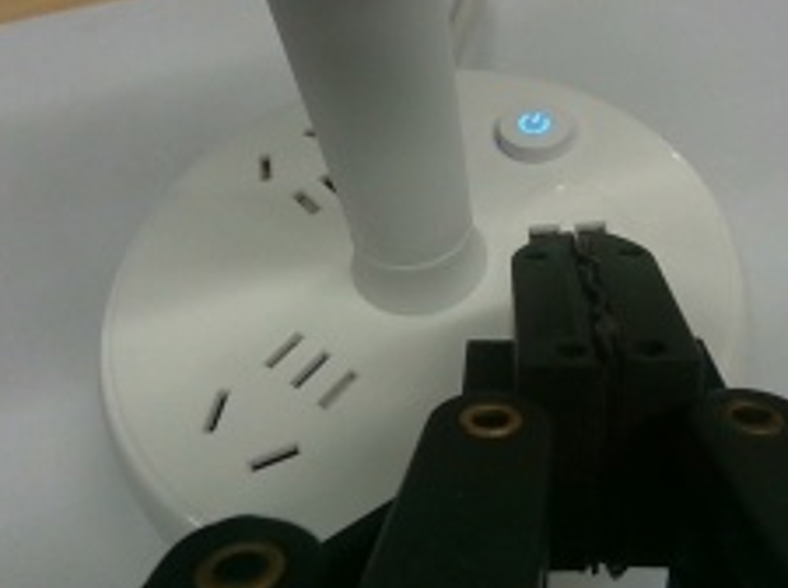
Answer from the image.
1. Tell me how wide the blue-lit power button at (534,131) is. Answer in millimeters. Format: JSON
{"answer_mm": 16}
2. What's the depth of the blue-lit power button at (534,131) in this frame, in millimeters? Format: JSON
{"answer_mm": 156}
